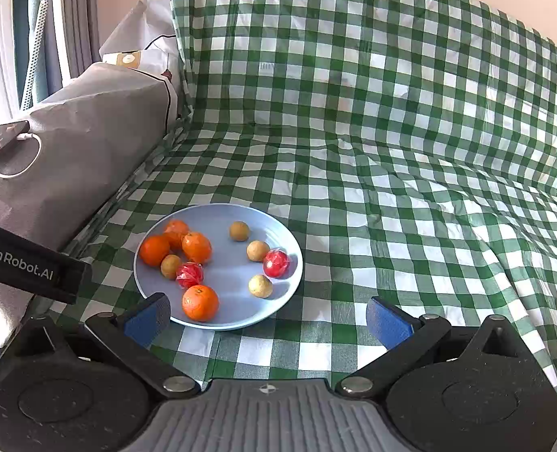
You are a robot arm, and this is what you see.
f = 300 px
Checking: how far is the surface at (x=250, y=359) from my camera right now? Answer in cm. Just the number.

27.8

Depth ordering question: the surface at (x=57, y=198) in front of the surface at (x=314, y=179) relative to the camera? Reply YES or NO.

YES

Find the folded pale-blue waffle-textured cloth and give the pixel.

not in view

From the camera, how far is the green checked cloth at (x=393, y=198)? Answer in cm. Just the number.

49.9

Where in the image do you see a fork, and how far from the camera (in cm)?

not visible

